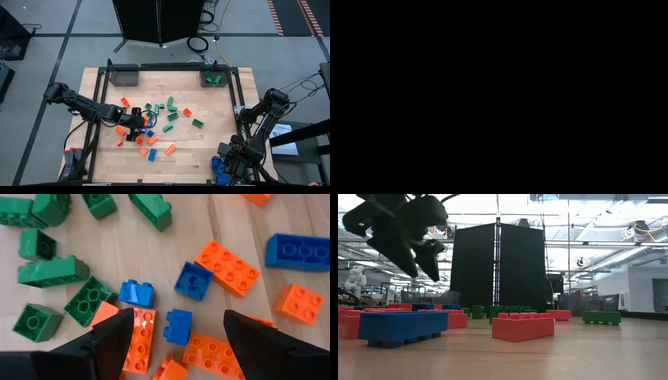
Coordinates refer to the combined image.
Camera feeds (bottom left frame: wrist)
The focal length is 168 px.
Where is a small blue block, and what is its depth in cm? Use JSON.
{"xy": [178, 326], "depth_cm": 16.2}
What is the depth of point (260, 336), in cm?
7.0
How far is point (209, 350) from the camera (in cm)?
16.4
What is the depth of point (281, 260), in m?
0.175
